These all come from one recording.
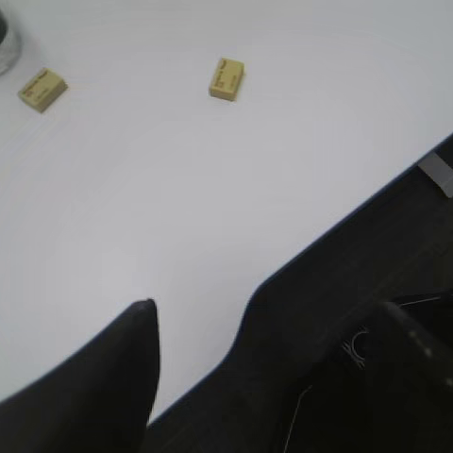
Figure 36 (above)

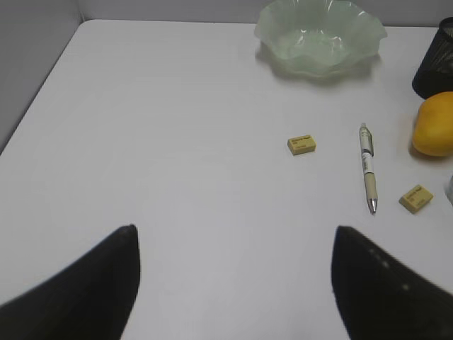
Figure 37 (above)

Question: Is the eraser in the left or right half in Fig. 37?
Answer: right

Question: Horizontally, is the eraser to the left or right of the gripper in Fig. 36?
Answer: left

